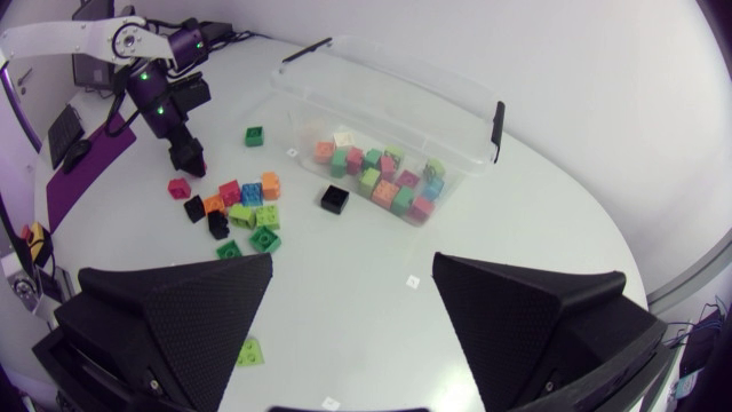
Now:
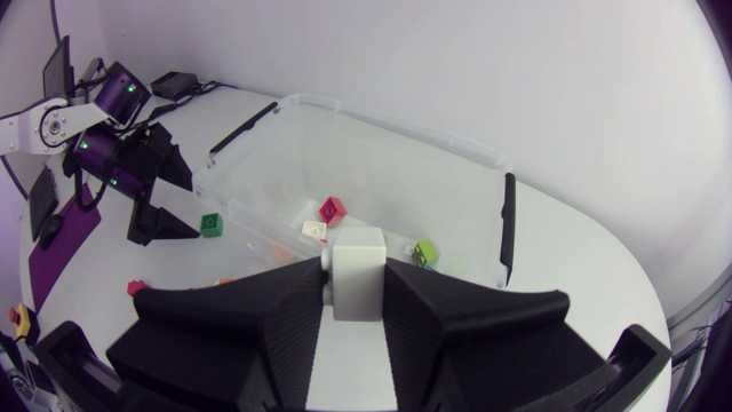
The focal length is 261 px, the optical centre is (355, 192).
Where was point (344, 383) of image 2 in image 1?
[365, 264]
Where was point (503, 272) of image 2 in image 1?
[494, 147]
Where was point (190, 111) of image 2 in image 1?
[225, 55]
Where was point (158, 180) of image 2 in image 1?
[198, 106]
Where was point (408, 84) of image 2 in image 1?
[428, 45]
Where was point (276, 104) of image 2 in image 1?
[330, 40]
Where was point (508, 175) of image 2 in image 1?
[499, 103]
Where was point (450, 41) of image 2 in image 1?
[465, 15]
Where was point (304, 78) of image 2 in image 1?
[337, 33]
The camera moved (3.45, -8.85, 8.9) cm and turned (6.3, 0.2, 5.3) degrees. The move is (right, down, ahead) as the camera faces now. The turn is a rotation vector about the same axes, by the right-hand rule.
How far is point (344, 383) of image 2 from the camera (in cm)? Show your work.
In image 1: (365, 264)
Lens distortion: too large to triangulate
Depth: about 24.1 cm
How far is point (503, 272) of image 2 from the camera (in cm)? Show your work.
In image 1: (494, 147)
Lens distortion: too large to triangulate
Depth: about 15.3 cm
